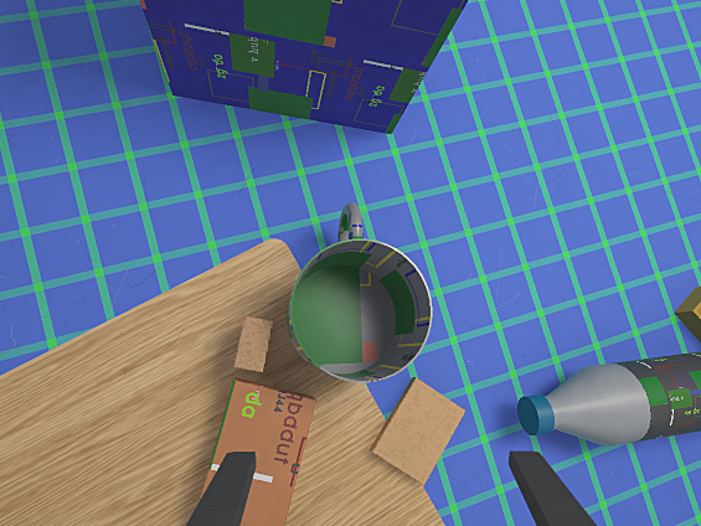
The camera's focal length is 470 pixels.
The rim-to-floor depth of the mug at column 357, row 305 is 3.1 inches.
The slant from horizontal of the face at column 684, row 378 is 30°.
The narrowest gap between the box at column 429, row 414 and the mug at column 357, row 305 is 1.2 inches.
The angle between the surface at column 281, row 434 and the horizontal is 0°.
